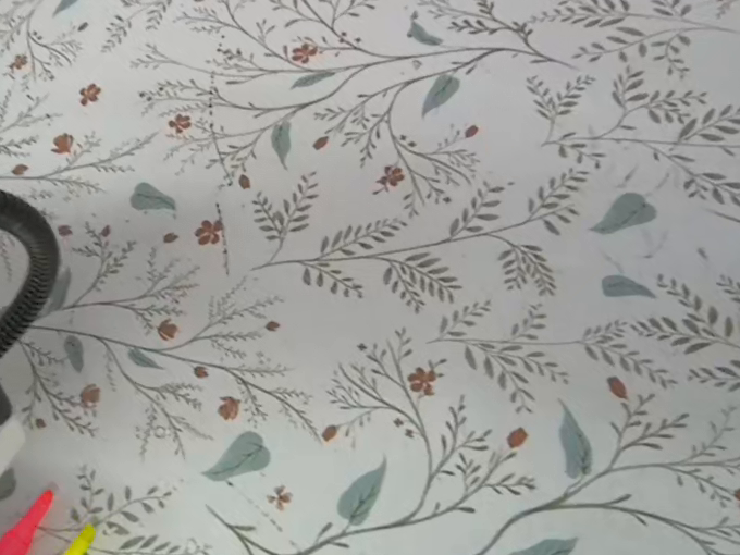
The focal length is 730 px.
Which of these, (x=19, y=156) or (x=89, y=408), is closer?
(x=89, y=408)

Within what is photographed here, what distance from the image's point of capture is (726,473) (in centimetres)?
35.5

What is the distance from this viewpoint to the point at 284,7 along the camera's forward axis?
487mm

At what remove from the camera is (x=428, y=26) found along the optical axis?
1.550 feet

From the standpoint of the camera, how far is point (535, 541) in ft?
1.12

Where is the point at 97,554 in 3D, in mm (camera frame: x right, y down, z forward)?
(-134, 127, 338)

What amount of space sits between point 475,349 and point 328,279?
8.1cm

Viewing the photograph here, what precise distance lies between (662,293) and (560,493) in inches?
4.19

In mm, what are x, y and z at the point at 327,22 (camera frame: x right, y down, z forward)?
(-32, -156, 479)

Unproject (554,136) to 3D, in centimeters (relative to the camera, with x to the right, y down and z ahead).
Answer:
(9.4, -7.3, 43.3)

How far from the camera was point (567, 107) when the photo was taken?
0.44m

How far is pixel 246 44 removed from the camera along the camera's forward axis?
47.6 cm

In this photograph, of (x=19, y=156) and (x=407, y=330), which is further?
(x=19, y=156)

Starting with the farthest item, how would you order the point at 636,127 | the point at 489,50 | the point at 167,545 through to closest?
the point at 489,50
the point at 636,127
the point at 167,545

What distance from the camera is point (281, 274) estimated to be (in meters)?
0.40

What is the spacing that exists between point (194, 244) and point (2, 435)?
6.59 inches

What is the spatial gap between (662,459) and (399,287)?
0.13 meters

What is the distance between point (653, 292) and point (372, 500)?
164mm

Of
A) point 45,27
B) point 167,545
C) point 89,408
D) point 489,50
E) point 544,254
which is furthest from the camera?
point 45,27

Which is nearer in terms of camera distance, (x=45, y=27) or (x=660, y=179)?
(x=660, y=179)

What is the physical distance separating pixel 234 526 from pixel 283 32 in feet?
0.97

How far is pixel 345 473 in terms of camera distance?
355 millimetres

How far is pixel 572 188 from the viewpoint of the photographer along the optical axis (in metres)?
0.42
